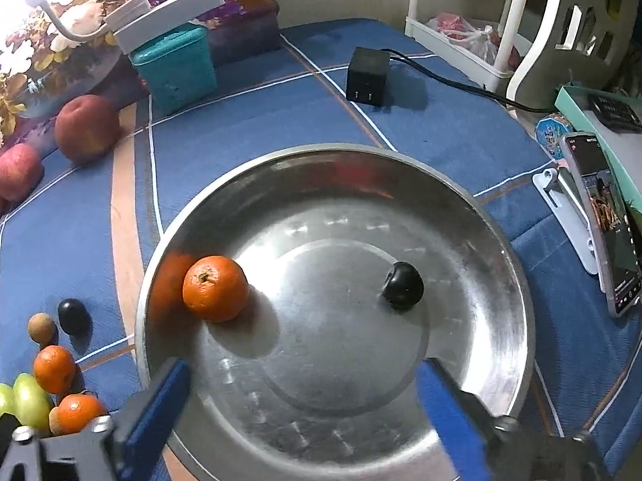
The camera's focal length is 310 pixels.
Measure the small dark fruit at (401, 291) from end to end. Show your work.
Real size ≈ 2.8 cm
Edges: (393, 308), (414, 267)
Size in the image = sqrt((414 - 393)^2 + (308 - 267)^2) = 46 px
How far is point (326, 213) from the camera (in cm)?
21.2
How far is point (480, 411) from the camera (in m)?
0.071
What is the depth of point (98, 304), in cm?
19.6
